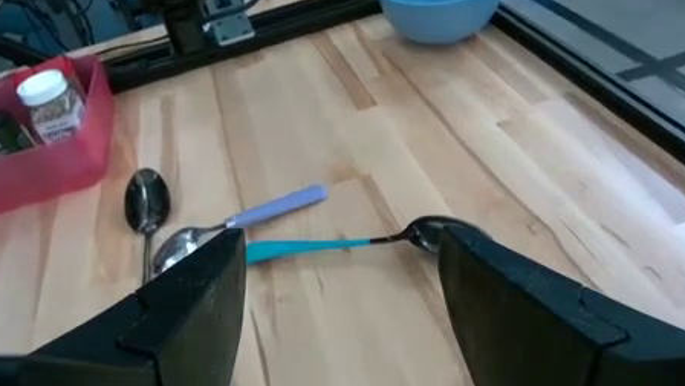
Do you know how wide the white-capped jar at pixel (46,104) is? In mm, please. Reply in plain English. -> The estimated width of the white-capped jar at pixel (46,104) is 51 millimetres.
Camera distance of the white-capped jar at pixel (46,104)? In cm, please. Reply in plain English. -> The z-distance from the camera to the white-capped jar at pixel (46,104) is 48.2 centimetres.
